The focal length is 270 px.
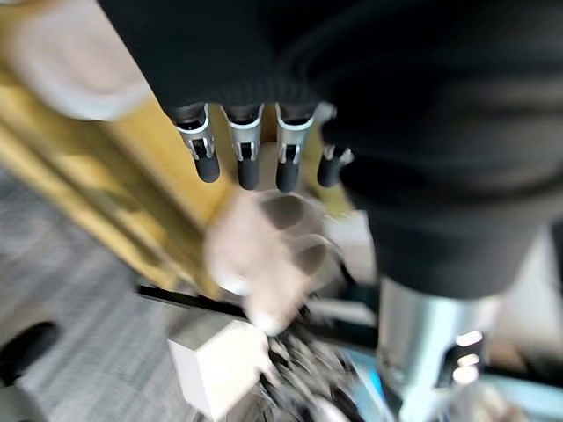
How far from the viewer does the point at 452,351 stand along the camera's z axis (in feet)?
0.488

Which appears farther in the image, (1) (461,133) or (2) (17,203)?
(2) (17,203)

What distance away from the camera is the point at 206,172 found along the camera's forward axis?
165 millimetres

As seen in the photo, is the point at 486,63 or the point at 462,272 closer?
the point at 486,63

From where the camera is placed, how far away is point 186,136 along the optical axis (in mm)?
136

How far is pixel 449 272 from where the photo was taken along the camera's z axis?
0.336 ft

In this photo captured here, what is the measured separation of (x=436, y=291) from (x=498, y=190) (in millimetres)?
55

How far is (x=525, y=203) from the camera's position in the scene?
7.2 cm

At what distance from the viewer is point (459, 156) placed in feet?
0.210

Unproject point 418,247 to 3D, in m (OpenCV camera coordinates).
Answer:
(0.045, 0.007, 0.096)

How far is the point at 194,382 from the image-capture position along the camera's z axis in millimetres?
778

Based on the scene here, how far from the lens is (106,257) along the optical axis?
656mm

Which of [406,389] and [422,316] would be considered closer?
[422,316]

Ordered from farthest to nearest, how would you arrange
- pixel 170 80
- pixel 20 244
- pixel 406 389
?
pixel 20 244 > pixel 406 389 > pixel 170 80

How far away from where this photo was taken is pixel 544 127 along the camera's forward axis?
2.33 inches

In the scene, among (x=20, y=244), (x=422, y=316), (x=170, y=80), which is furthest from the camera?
(x=20, y=244)

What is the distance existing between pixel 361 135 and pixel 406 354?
0.143 metres

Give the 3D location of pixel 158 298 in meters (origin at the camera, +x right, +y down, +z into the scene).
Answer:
(-0.331, 0.181, 0.698)

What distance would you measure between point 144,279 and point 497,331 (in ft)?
2.432

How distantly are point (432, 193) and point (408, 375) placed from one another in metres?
0.146

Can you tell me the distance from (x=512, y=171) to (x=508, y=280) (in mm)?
58

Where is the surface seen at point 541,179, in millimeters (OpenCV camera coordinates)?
(65, -12, 70)
